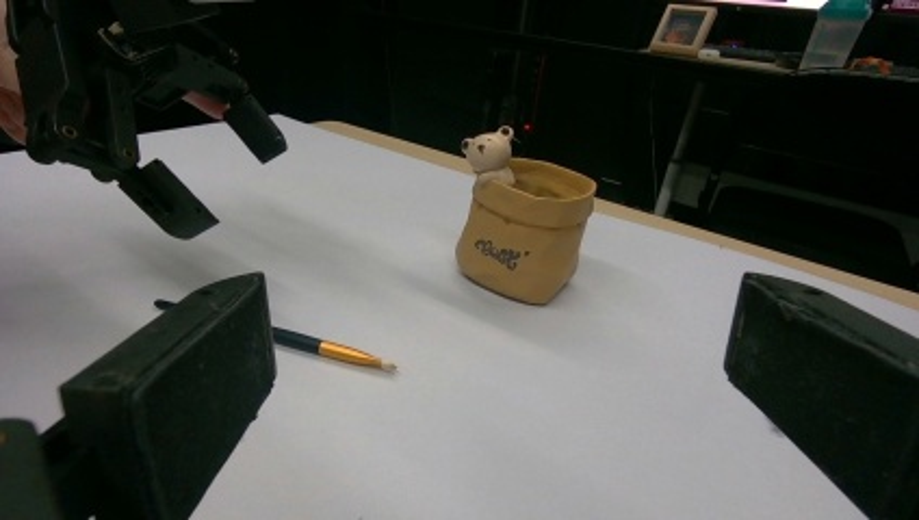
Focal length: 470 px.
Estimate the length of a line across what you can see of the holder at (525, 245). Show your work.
Physical span ≈ 9.7 cm
Edge pixels: (496, 290), (532, 161)
Apparent span = √((532 - 496)² + (290 - 161)²) = 134 px
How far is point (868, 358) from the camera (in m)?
0.06
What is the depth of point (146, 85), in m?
0.25
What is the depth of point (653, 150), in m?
1.85
